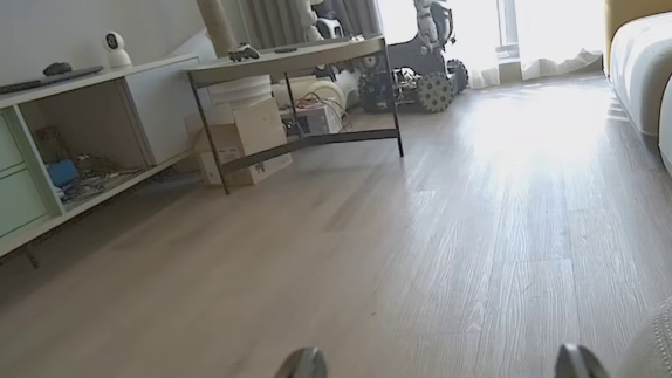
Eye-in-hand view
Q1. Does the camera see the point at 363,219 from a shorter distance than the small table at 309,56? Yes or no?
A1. yes

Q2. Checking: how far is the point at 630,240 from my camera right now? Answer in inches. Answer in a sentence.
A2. Relative to the camera, the point at 630,240 sits at a depth of 50.3 in.

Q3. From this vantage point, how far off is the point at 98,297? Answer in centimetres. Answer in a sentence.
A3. The estimated depth of the point at 98,297 from the camera is 170.5 cm.

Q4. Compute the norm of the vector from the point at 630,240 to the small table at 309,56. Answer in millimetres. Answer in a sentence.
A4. Measured in 3D, the distance from the point at 630,240 to the small table at 309,56 is 1314 mm.

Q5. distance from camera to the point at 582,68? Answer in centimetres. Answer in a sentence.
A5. The distance from the camera to the point at 582,68 is 360.8 cm.

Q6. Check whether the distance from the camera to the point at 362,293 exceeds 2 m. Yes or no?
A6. no

